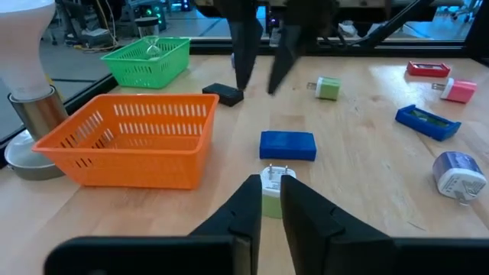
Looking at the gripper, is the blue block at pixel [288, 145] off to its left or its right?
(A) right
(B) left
A
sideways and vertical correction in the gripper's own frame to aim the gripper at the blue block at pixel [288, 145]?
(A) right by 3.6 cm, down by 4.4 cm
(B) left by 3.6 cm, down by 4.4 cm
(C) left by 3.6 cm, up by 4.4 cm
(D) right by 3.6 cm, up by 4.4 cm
A
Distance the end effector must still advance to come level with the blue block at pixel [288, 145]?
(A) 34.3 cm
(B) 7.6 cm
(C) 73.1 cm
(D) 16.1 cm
D
